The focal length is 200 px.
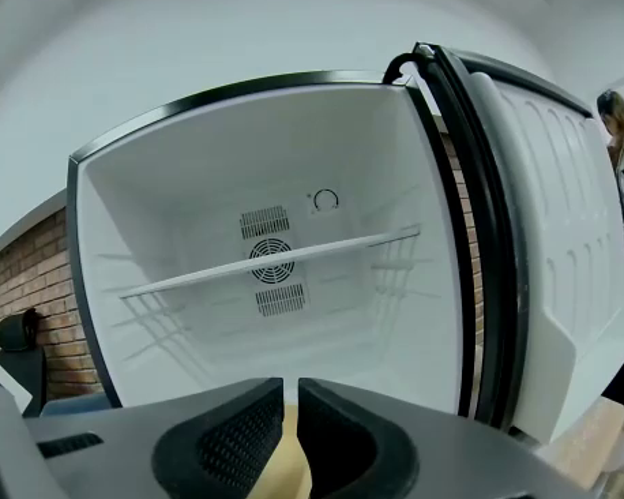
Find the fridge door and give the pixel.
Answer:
[562, 250]

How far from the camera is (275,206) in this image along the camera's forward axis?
39.3cm

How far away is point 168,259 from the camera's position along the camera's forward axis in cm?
32.0

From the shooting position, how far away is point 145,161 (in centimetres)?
19.9

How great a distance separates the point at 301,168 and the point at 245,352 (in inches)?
14.42

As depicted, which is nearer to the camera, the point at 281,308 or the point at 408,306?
the point at 408,306

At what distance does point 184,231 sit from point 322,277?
0.288 meters

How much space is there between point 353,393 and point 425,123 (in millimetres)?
261

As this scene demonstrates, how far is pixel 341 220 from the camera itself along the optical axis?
0.406 meters

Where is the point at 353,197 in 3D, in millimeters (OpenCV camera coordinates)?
(81, -102, 400)

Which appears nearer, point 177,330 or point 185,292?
point 177,330

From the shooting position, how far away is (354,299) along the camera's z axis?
0.398 metres

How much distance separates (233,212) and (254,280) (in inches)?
5.44

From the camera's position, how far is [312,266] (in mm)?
392

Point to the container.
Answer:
[278,488]

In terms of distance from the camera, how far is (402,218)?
0.264 meters

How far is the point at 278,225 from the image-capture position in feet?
1.283

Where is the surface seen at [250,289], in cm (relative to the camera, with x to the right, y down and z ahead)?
(-11.8, 7.5, 37.4)

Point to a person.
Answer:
[619, 116]

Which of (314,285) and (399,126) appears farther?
(314,285)
